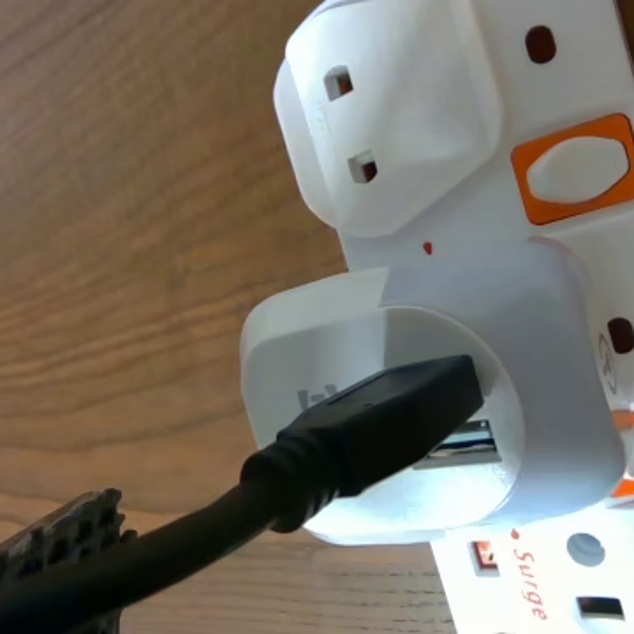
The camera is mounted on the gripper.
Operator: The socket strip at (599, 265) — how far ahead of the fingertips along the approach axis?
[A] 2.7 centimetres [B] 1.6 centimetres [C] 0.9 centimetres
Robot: A
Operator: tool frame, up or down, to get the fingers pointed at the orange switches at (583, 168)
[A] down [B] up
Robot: B
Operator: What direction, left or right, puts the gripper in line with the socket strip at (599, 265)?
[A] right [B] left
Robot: A
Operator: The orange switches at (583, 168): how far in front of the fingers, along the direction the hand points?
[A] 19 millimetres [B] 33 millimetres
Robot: B
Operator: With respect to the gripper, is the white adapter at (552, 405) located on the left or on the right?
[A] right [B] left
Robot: A
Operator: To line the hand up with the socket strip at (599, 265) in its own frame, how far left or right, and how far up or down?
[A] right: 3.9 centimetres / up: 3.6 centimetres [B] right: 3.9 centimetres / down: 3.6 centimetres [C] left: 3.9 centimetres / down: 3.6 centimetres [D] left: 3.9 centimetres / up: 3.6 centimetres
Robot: A
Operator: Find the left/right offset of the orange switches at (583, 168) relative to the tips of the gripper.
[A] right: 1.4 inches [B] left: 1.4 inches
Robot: A
